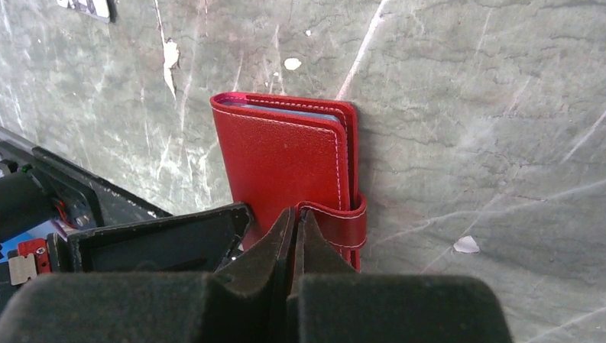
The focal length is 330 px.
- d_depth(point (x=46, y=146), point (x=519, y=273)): 22.5 centimetres
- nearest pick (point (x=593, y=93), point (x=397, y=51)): point (x=593, y=93)
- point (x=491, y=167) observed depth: 11.7 centimetres
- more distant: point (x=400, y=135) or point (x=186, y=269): point (x=186, y=269)
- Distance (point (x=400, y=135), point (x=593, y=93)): 6.0 centimetres
